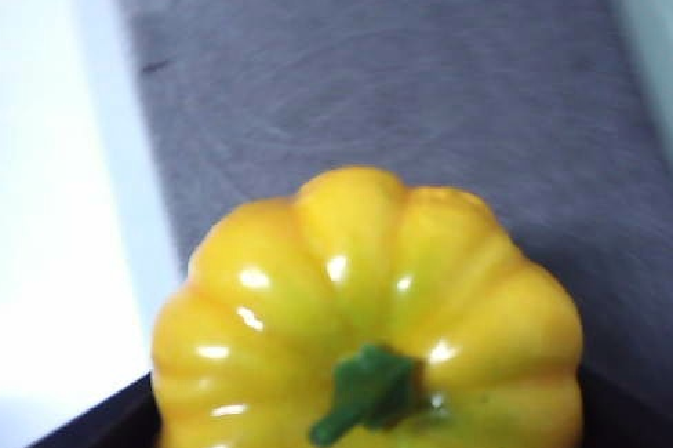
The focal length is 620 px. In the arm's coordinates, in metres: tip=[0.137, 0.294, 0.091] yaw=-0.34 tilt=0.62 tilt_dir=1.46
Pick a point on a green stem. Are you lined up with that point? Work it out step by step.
Green stem: at (366, 392)
Where the gripper would land if it went straight down: (369, 384)
Gap right in the image ~ 0.005 m
Gap up in the image ~ 0.000 m
Image right, in the arm's axes = (cos(yaw), sin(yaw)) = (cos(-0.34), sin(-0.34)) = (0.943, -0.333)
Image up, in the arm's axes = (-sin(yaw), cos(yaw)) = (0.333, 0.943)
Move = gap right * image right + gap up * image up = 0.005 * (0.943, -0.333) + 0.000 * (0.333, 0.943) = (0.005, -0.002) m
New position = tip + move = (0.137, 0.294) + (0.005, -0.002) = (0.142, 0.292) m
Distance to move = sqrt(0.005**2 + (-0.002)**2) = 0.005 m
Lined up (within 0.02 m)? 0.005 < 0.02, so yes
